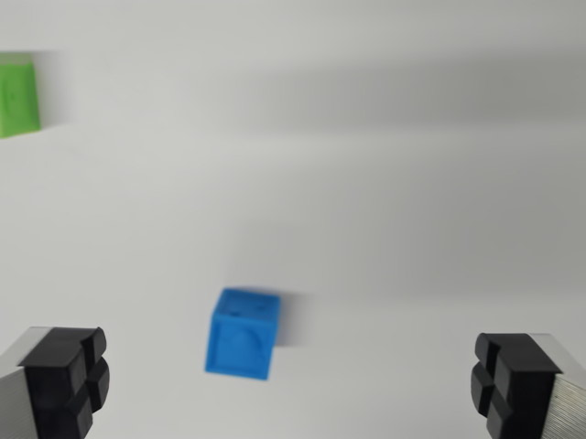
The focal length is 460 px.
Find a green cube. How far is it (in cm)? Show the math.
Position in the image: (19, 105)
Edges: (20, 64), (20, 133)
Apparent size = 133 - 64 = 69 px
Real size ≈ 5.2 cm
Depth = focal length · real size / apparent size = 460 · 5.2 / 69 = 34.7 cm
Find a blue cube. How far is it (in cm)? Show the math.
Position in the image: (244, 319)
Edges: (237, 375), (249, 291)
Apparent size = √((249 - 237)² + (375 - 291)²) = 85 px
Real size ≈ 7.2 cm
Depth = focal length · real size / apparent size = 460 · 7.2 / 85 = 39.0 cm
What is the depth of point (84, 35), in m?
0.36
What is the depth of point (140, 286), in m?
0.42
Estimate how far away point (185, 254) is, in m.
0.41
